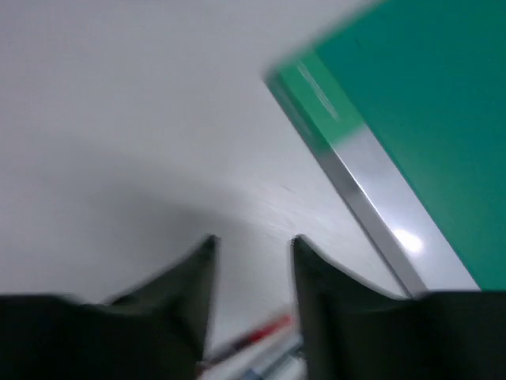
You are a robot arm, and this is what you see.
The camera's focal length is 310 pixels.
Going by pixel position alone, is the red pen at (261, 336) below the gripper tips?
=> Yes.
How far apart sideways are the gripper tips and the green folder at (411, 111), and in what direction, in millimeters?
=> Right: 134 millimeters.
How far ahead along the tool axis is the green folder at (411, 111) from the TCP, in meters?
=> 0.142 meters.
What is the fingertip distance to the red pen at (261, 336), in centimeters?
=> 14.6 centimeters.
